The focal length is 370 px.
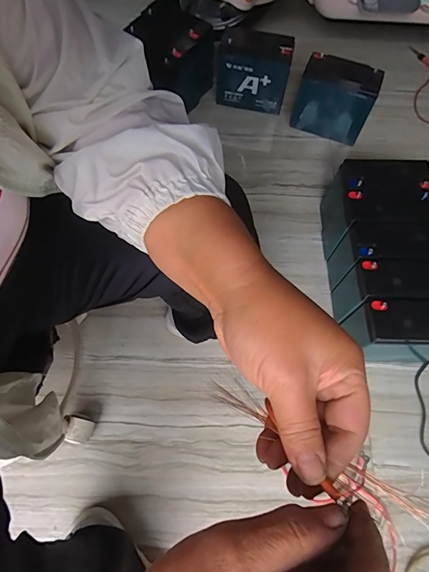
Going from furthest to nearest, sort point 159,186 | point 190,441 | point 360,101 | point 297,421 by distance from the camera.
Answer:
point 360,101, point 190,441, point 159,186, point 297,421

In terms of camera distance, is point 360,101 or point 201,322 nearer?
point 201,322

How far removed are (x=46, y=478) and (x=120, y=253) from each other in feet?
1.714

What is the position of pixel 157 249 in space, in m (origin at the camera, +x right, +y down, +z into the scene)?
(-0.041, -0.026, 0.263)

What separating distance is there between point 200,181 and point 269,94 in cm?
85.8

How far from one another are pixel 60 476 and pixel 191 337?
345mm

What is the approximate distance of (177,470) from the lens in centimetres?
67.1

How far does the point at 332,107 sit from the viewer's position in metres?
0.919

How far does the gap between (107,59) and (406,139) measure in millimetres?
1028

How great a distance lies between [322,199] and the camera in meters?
0.913

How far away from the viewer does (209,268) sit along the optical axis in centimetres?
23.0

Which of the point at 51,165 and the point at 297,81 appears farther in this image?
the point at 297,81

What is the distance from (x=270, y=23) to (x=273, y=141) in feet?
1.854

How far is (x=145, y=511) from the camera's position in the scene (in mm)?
642

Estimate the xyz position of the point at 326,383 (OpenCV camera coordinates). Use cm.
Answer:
(6.3, 5.4, 20.5)

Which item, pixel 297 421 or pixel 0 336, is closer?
pixel 297 421

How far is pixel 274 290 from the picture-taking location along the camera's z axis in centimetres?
20.9

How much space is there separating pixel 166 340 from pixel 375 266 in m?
0.430

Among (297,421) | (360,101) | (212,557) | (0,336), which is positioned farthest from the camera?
(360,101)

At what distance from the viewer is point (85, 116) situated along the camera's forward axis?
259 mm

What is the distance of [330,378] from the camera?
0.669 feet

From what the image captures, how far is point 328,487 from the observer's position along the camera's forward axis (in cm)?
19.1

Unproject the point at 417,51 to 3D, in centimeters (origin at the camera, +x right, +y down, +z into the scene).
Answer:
(64.1, -74.2, 116.1)
